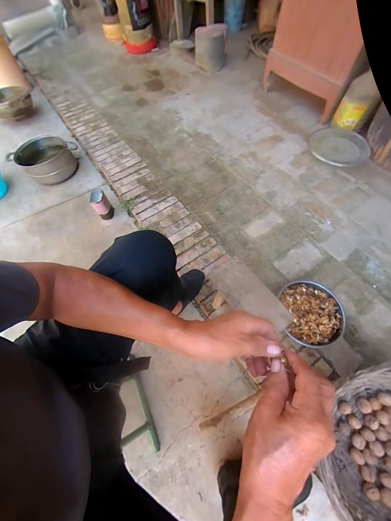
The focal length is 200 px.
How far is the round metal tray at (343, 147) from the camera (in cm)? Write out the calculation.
Edge pixels: (308, 140), (370, 155)
Actual size: about 35.4 cm
Size in pixels = sqrt((370 - 308)^2 + (155 - 140)^2) = 64 px
Depth = focal length * actual size / size in pixels = 200 * 35.4 / 64 = 110.6 cm
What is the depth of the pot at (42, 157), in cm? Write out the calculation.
Edge pixels: (5, 160), (77, 160)
Actual size: about 41.9 cm
Size in pixels = 77 - 5 = 72 px
Depth = focal length * actual size / size in pixels = 200 * 41.9 / 72 = 116.4 cm
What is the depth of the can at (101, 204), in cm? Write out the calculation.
Edge pixels: (92, 190), (110, 219)
Actual size: about 17.2 cm
Size in pixels = sqrt((110 - 92)^2 + (219 - 190)^2) = 34 px
Depth = focal length * actual size / size in pixels = 200 * 17.2 / 34 = 101.2 cm
